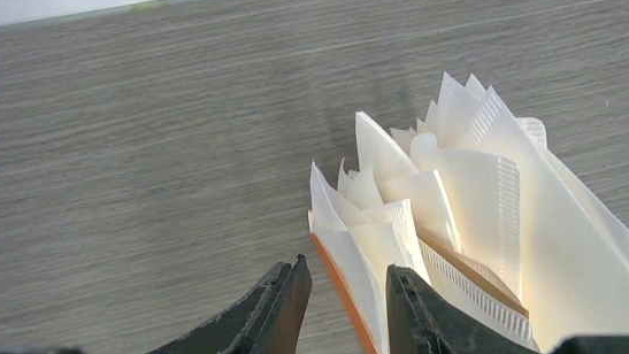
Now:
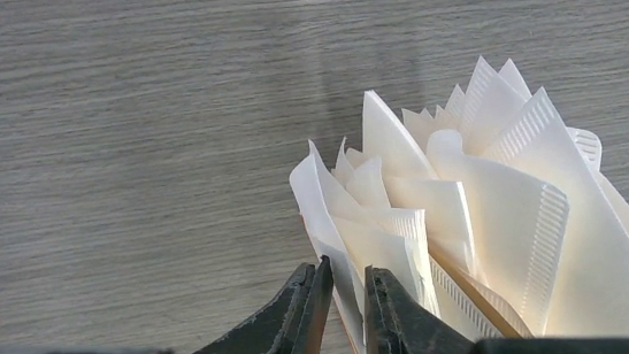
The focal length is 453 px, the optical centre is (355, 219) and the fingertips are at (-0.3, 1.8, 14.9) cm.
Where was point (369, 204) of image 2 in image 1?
[366, 206]
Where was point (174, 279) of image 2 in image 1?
[202, 300]
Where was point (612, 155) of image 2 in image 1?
[592, 160]
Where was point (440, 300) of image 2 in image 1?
[433, 277]
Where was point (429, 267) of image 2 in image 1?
[418, 247]
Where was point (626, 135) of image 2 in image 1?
[603, 140]
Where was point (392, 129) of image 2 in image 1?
[381, 140]
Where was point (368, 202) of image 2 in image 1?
[365, 205]
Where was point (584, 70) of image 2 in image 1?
[555, 87]
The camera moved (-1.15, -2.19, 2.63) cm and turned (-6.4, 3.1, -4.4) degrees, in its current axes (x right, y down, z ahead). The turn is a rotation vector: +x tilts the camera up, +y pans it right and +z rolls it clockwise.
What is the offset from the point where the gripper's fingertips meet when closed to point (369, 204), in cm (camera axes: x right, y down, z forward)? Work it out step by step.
In image 1: (366, 206)
Lens distortion: small
With the camera's turn undone = (366, 206) rotated by (6.4, -3.1, 4.4) degrees = (344, 155)
Disparity in y = 155 - 204 = -49 px
Pixels from centre = 155 - 219 = -64 px
Depth = (focal length * move down - pixels from centre * move ahead) / disparity = (453 * (-2.19) - (-64) * 2.63) / (-49) = (-992.07 - (-168.32)) / (-49) = -823.75 / (-49) = 16.8 cm
Right of the camera = (x - centre x) * depth / focal length = (369 - 355) * 16.8 / 453 = 0.5 cm
Down from the camera = (y - centre y) * depth / focal length = (204 - 219) * 16.8 / 453 = -0.6 cm
From the fingertips = (right, down, depth) - fingertips = (0.5, -0.6, 16.8) - (-0.3, 1.8, 14.9) = (0.8, -2.4, 1.9) cm
If I closed now, would that point be between the fingertips? no
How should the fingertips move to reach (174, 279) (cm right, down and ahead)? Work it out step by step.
In image 1: (202, 300)
Lens distortion: small
With the camera's turn undone = (202, 300) rotated by (6.4, -3.1, 4.4) degrees = (172, 237)
Disparity in y = 237 - 279 = -42 px
Pixels from centre = 237 - 219 = 18 px
Depth = (focal length * move down - pixels from centre * move ahead) / disparity = (453 * (-2.19) - 18 * 2.63) / (-42) = (-992.07 - 47.34) / (-42) = -1039.41 / (-42) = 24.7 cm
Right of the camera = (x - centre x) * depth / focal length = (174 - 355) * 24.7 / 453 = -9.9 cm
Down from the camera = (y - centre y) * depth / focal length = (279 - 219) * 24.7 / 453 = 3.3 cm
From the fingertips = (right, down, depth) - fingertips = (-9.9, 3.3, 24.7) - (-0.3, 1.8, 14.9) = (-9.6, 1.5, 9.8) cm
If I closed now, would that point be between the fingertips? no
